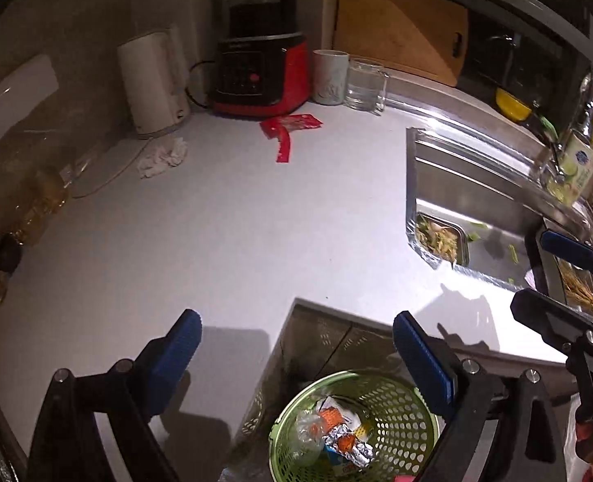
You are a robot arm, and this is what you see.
[INFO] deeper of the blender at x=260, y=76 and the spot at x=170, y=350: The blender at x=260, y=76.
[INFO] distance from camera to the spot at x=258, y=171: 38.1 centimeters.
[INFO] the spot at x=270, y=436 depth: 27.2 centimeters.
[INFO] more remote of the spot at x=141, y=86 and the spot at x=383, y=309: The spot at x=141, y=86.
[INFO] range to the spot at x=213, y=434: 16.4 centimeters.
[INFO] the spot at x=383, y=309 ↔ the blender at x=260, y=76 distance: 46.9 centimeters.
[INFO] the spot at x=92, y=232 observed depth: 30.7 centimeters.
[INFO] 3D distance between the spot at x=141, y=86 and the spot at x=270, y=436: 67.8 centimeters.
